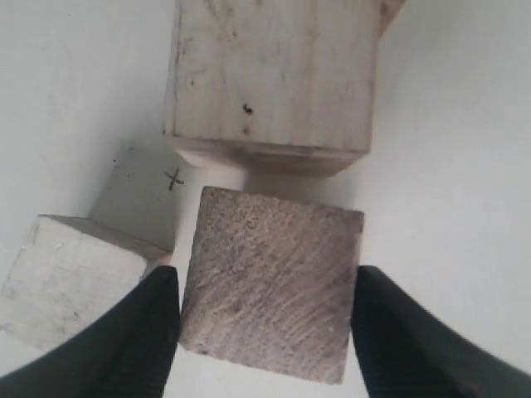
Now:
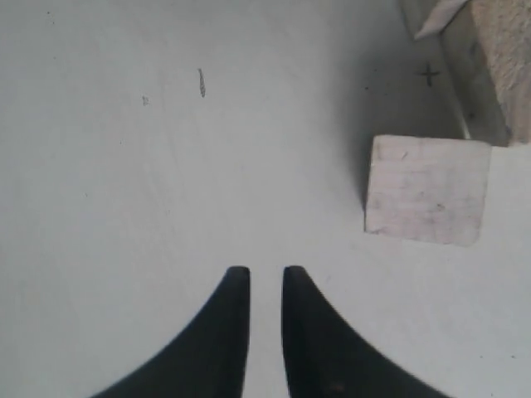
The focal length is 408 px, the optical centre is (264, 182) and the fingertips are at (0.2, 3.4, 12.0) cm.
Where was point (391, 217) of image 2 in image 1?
[21, 313]
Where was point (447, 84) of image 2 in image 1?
[185, 197]
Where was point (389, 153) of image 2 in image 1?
[45, 240]
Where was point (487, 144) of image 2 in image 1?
[144, 261]
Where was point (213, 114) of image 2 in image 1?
out of view
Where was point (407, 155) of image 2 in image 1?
[63, 247]
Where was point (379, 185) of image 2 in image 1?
[22, 272]
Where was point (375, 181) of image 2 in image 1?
[20, 266]
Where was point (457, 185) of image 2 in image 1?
[100, 296]
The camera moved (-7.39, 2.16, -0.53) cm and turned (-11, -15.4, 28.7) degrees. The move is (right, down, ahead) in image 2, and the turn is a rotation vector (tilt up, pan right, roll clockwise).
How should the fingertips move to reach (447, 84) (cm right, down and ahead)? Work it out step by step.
In image 1: (185, 197)
Lens distortion: small
With the camera's turn undone = (185, 197) rotated by (11, 15.4, -28.7) degrees = (289, 130)
Parallax in x = 289 - 447 = -158 px
Pixels from centre = 289 - 264 = 25 px
Depth = (focal length · move right - pixels from centre · move ahead) / parallax = (408 · (-7.39) - 25 · (-0.53)) / (-158) = (-3015.12 - (-13.25)) / (-158) = -3001.87 / (-158) = 19.0 cm
Right of the camera = (x - centre x) · depth / focal length = (447 - 264) · 19.0 / 408 = 8.5 cm
Down from the camera = (y - centre y) · depth / focal length = (84 - 182) · 19.0 / 408 = -4.6 cm
Offset = (right, down, depth) - fingertips = (8.5, -4.6, 19.0) - (0.2, 3.4, 12.0) = (8.3, -8.0, 7.0) cm
If I closed now, would that point be between the fingertips? no
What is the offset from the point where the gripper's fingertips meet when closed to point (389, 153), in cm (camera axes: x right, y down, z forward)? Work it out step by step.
In image 1: (45, 240)
Lens distortion: small
With the camera's turn undone = (45, 240) rotated by (11, 15.4, -28.7) degrees = (200, 224)
Parallax in x = 200 - 389 = -189 px
Pixels from centre = 200 - 264 = -64 px
Depth = (focal length · move right - pixels from centre · move ahead) / parallax = (408 · (-7.39) - (-64) · (-0.53)) / (-189) = (-3015.12 - 33.92) / (-189) = -3049.04 / (-189) = 16.1 cm
Right of the camera = (x - centre x) · depth / focal length = (389 - 264) · 16.1 / 408 = 4.9 cm
Down from the camera = (y - centre y) · depth / focal length = (153 - 182) · 16.1 / 408 = -1.1 cm
Offset = (right, down, depth) - fingertips = (4.9, -1.1, 16.1) - (0.2, 3.4, 12.0) = (4.7, -4.5, 4.1) cm
If I closed now, would that point be between the fingertips? no
